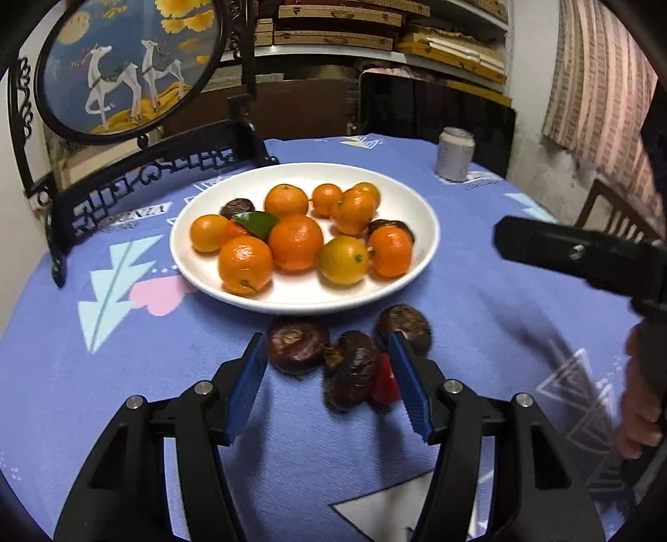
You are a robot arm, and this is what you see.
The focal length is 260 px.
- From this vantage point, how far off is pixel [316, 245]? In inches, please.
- 7.6 in
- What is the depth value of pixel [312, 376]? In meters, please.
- 0.152 m
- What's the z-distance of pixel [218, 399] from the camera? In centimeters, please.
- 7.1 cm
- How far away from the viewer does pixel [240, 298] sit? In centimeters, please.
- 14.6 cm
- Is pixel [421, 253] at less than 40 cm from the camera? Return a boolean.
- True
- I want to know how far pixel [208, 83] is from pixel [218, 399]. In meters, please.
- 1.209 m
